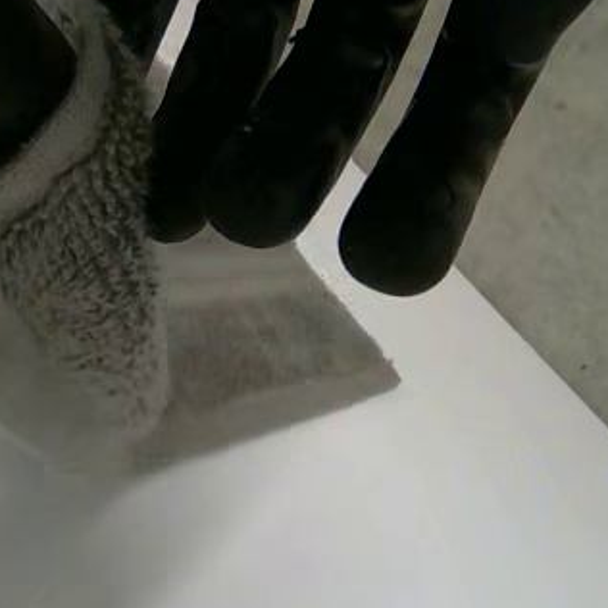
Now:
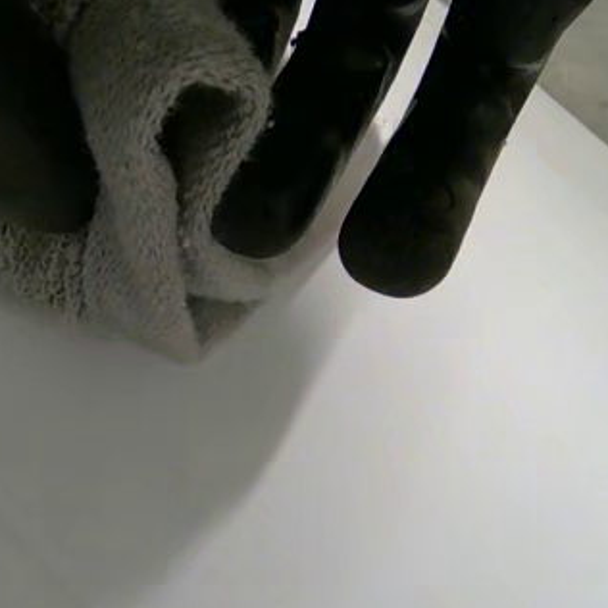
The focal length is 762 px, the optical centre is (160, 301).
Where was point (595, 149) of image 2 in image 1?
[570, 410]
